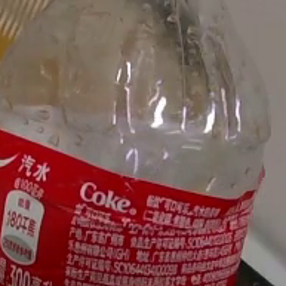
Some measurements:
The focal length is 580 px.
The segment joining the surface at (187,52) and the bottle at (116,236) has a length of 33 millimeters.
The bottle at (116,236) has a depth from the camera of 95 millimeters.
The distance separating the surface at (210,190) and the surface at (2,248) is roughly 39 millimeters.
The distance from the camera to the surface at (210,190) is 99 millimeters.
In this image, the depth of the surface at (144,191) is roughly 94 millimeters.
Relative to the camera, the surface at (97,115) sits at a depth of 94 millimeters.
